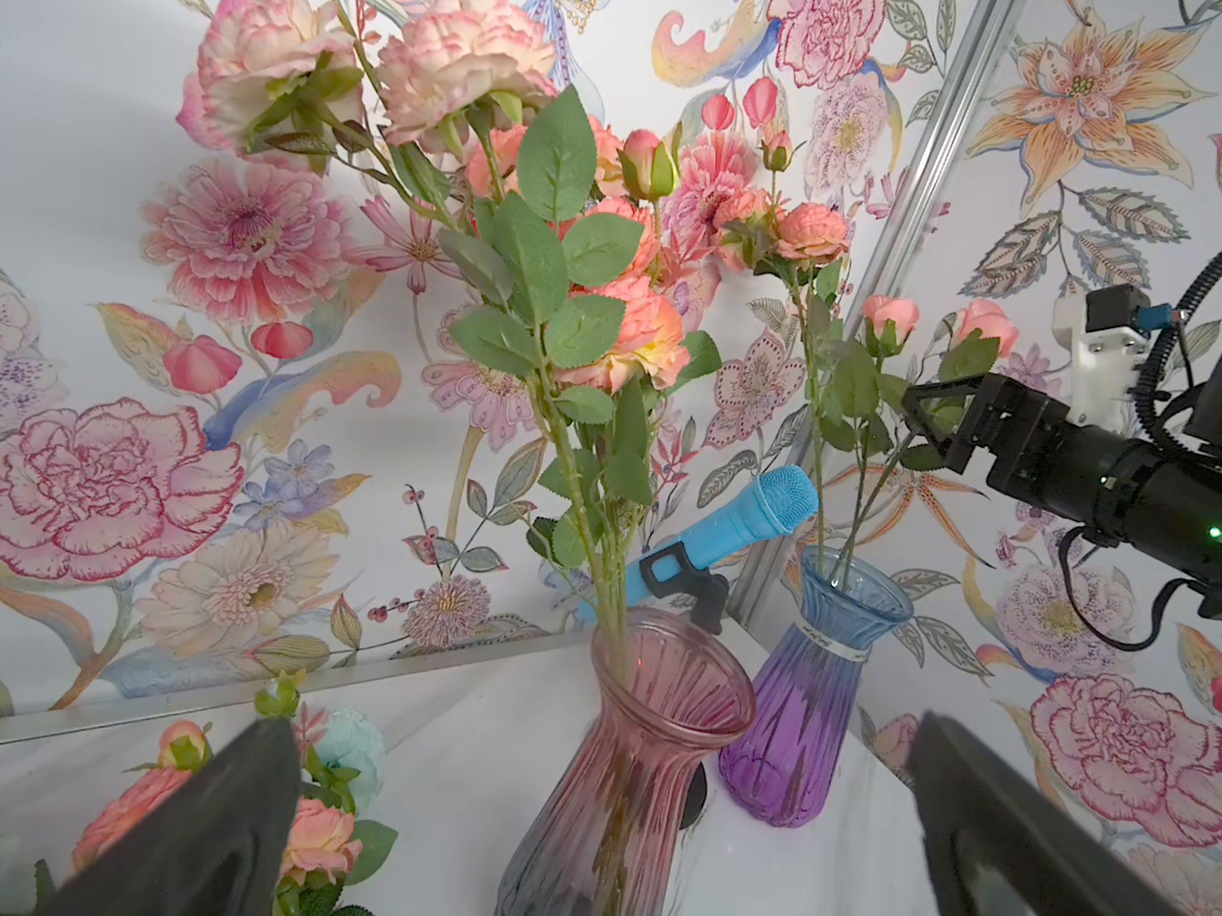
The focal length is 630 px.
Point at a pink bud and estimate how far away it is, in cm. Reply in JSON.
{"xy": [719, 113], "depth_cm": 60.2}
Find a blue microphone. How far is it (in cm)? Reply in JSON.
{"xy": [775, 504], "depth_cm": 48.6}
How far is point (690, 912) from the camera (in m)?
0.469
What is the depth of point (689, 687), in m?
0.391
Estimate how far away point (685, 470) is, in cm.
77.0
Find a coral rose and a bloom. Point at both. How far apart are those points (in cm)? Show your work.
Coral rose: pixel (474, 46), depth ≈ 23.4 cm
Bloom: pixel (98, 489), depth ≈ 42.7 cm
Offset across the image ≈ 34.5 cm
Depth offset = 42.7 - 23.4 = 19.3 cm
Distance = sqrt(offset across the image^2 + depth offset^2) = sqrt(34.5^2 + 19.3^2) = 39.5 cm
